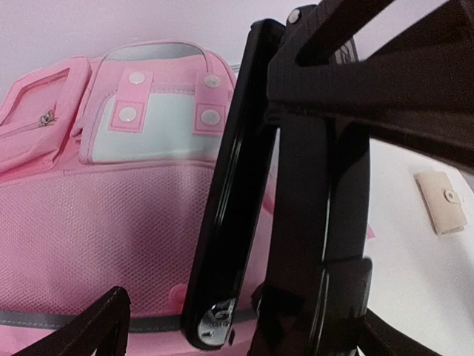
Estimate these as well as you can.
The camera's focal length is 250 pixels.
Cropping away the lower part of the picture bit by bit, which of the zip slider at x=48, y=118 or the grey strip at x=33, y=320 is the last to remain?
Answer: the zip slider
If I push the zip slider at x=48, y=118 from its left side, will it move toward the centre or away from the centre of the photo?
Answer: toward the centre
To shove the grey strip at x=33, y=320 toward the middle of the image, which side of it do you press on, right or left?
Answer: left
